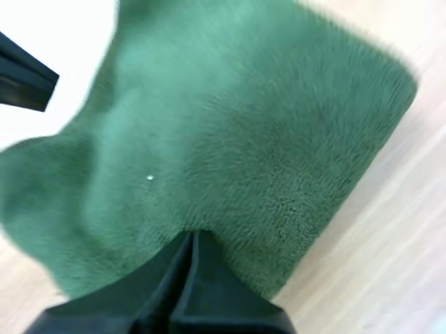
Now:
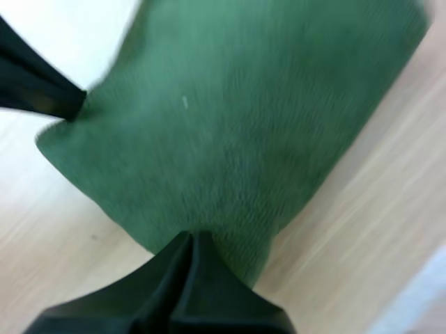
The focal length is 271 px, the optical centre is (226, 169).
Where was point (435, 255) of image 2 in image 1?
out of view
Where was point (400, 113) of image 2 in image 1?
[362, 208]
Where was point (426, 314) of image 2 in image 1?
out of view
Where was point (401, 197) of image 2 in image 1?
[359, 299]
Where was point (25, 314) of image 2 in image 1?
out of view
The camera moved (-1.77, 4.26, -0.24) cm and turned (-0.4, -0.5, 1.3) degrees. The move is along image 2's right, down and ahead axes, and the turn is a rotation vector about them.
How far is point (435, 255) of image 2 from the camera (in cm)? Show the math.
Same point in image 1: out of view, so can't triangulate
Depth ≈ 11.3 cm
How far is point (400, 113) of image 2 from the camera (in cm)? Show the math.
Same point in image 1: (362, 208)
Lens distortion: small
Corrected for the turn = (362, 208) rotated by (0.4, 0.5, -1.3) degrees = (366, 203)
Disparity in y = 203 − 113 = 90 px
Pixels from centre = 203 − 169 = 34 px
Depth = (focal length × move down − pixels from centre × move ahead) / disparity = (271 × 4.26 − 34 × (-0.24)) / 90 = (1154.46 − (-8.16)) / 90 = 1162.62 / 90 = 12.9 cm
